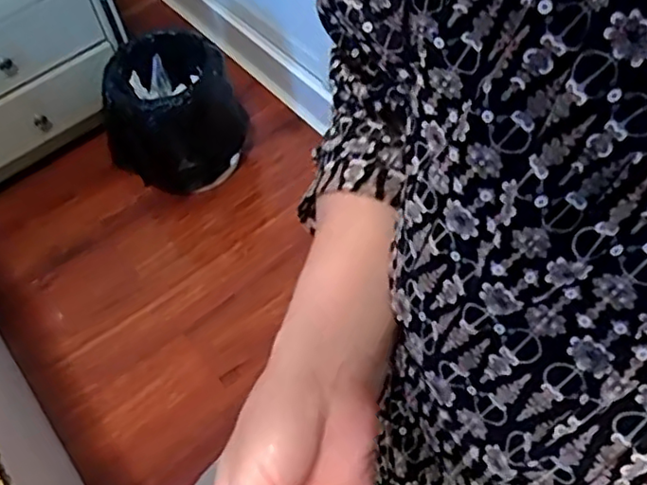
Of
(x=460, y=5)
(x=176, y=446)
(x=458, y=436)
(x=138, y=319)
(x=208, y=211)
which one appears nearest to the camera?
(x=460, y=5)

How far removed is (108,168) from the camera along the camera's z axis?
1504 millimetres

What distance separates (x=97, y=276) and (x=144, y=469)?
44.6 centimetres

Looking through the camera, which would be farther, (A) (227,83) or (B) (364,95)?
(A) (227,83)

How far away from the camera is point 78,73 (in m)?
1.367

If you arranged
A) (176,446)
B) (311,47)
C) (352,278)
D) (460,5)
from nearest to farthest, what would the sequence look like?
(460,5)
(352,278)
(176,446)
(311,47)

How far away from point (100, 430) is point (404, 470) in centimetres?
82.9

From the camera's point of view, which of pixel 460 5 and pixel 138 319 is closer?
pixel 460 5

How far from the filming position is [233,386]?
1.091 m

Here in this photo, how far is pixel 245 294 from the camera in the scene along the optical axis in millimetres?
1209

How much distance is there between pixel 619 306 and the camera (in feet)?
0.765

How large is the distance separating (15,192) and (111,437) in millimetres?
657

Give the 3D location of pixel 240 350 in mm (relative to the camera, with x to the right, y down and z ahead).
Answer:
(-147, 189, 1128)

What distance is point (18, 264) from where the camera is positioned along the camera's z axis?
1.235m

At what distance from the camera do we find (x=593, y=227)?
217 millimetres

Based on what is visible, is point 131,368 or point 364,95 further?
point 131,368

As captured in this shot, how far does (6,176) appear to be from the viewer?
140.6cm

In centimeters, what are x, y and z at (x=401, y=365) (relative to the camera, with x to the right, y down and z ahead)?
(4.4, 6.9, 36.4)

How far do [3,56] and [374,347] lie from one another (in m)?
1.187

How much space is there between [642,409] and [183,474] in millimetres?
914

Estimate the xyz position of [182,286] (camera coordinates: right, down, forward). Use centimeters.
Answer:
(-27.1, 8.5, 122.8)

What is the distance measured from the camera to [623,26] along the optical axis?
0.190 m

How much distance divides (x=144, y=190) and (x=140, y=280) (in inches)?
9.03
